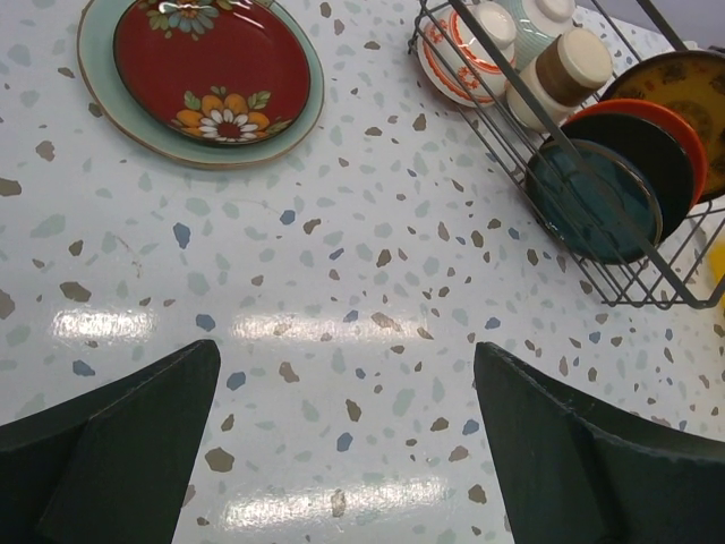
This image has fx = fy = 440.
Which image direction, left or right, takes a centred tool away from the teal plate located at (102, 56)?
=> right
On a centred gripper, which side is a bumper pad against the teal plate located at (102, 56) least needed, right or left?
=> right
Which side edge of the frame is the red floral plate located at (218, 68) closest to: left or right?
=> left
